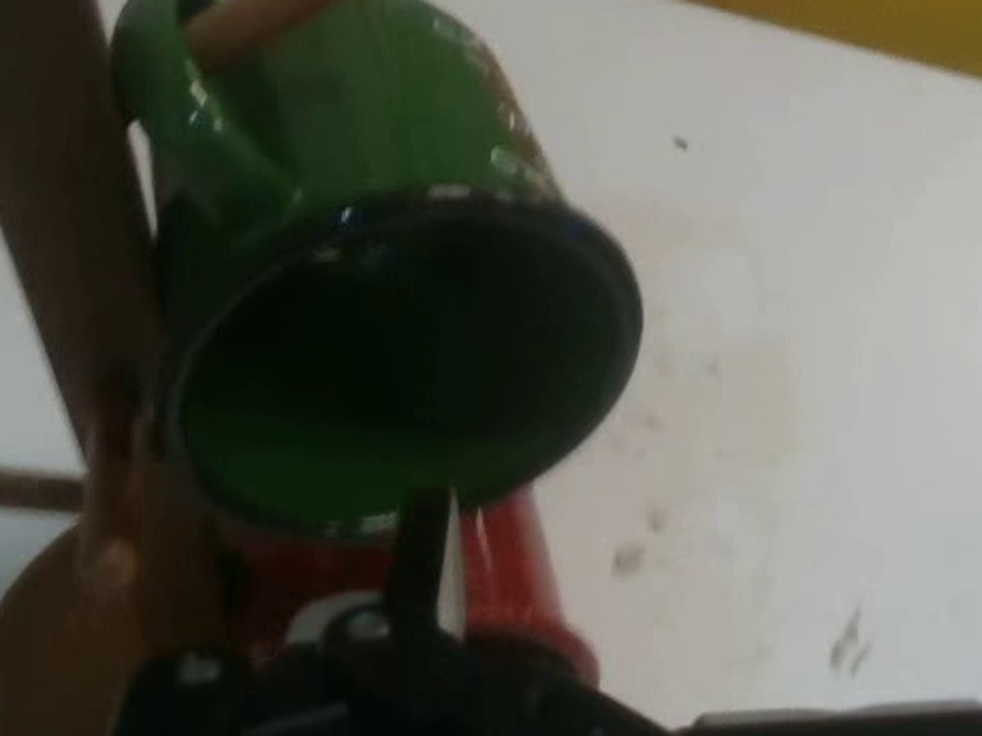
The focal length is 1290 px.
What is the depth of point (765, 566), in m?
0.477
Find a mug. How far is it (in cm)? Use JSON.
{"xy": [400, 318], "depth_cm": 29.5}
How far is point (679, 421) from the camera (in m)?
0.512
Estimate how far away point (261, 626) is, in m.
0.345
